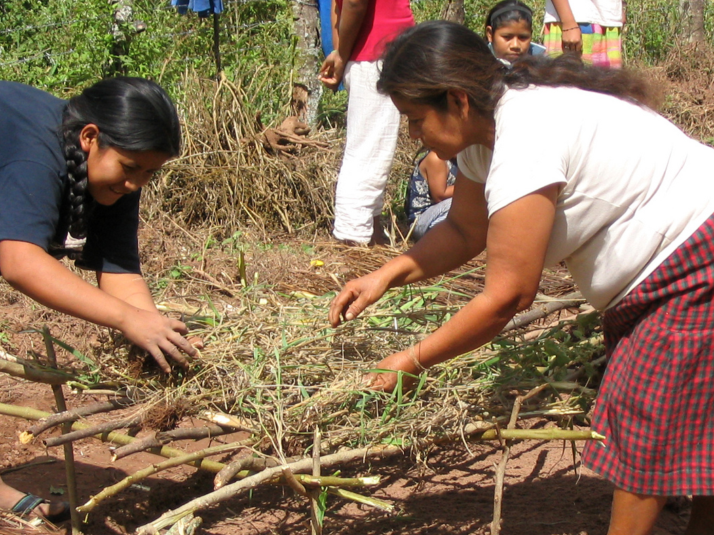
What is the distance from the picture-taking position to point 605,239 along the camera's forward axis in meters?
2.06

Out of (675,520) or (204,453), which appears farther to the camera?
(675,520)

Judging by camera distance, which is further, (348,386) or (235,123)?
(235,123)

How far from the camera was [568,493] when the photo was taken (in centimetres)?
314

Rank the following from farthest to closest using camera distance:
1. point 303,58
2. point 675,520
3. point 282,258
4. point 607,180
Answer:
point 303,58, point 282,258, point 675,520, point 607,180

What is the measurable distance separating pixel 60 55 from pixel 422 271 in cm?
463

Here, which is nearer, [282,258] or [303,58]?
[282,258]

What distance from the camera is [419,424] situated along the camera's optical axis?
2204 millimetres

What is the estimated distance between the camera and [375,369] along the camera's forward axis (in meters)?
2.17

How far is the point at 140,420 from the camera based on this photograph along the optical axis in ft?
7.14

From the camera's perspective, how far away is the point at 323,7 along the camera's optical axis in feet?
18.6

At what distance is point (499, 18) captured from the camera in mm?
4669

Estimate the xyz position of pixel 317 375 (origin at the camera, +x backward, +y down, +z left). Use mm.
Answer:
(-2382, 288, 106)

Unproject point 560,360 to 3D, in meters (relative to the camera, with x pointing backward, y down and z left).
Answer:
(-2.60, 0.27, -0.58)

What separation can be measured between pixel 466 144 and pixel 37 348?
9.13ft

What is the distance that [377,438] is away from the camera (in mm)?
2176

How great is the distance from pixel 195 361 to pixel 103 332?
56cm

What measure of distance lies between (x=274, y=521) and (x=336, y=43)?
9.43 ft

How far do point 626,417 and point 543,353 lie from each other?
540 millimetres

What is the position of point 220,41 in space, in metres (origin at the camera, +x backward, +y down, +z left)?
(-6.73, -1.70, 1.03)

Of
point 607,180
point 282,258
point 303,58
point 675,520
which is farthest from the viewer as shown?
point 303,58

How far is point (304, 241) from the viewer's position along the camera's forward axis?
5411mm

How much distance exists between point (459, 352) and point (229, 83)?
392cm
